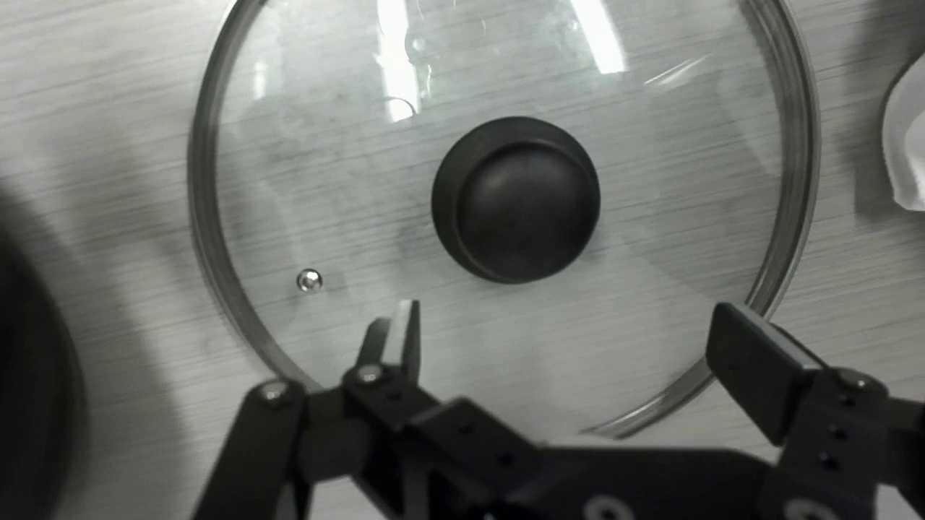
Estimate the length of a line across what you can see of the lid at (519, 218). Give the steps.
True size ≈ 25.6 cm
Endpoints: (193, 218), (809, 218)
Size in pixels = 809 - 193 = 616 px
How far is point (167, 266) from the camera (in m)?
0.227
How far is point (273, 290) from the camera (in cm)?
22.8
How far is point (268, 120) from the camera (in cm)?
21.1
